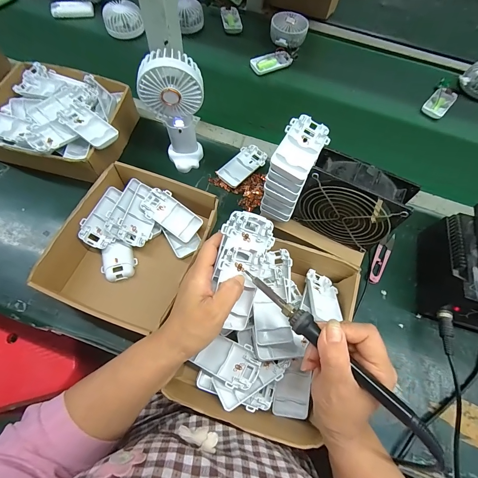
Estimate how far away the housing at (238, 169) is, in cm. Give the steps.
Opposite edges: (224, 183), (260, 150)
Physical size across the view ≈ 9.0 cm
Size in the image = √((260 - 224)² + (183 - 150)²) = 49 px
Focal length ≈ 270 px
Depth = focal length · physical size / size in the image = 270 · 9.0 / 49 = 49.6 cm
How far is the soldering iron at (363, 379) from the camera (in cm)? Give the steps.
Opposite edges: (250, 273), (417, 468)
Physical size across the view ≈ 23.1 cm
Size in the image = √((417 - 250)² + (468 - 273)²) = 257 px
Depth = focal length · physical size / size in the image = 270 · 23.1 / 257 = 24.3 cm
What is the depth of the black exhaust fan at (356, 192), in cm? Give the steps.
Opposite edges: (309, 173), (408, 217)
Physical size across the view ≈ 14.1 cm
Size in the image = √((408 - 309)² + (217 - 173)²) = 108 px
Depth = focal length · physical size / size in the image = 270 · 14.1 / 108 = 35.2 cm
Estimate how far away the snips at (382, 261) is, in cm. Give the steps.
Opposite edges: (390, 234), (372, 284)
Physical size across the view ≈ 8.7 cm
Size in the image = √((390 - 372)² + (284 - 234)²) = 53 px
Depth = focal length · physical size / size in the image = 270 · 8.7 / 53 = 44.3 cm
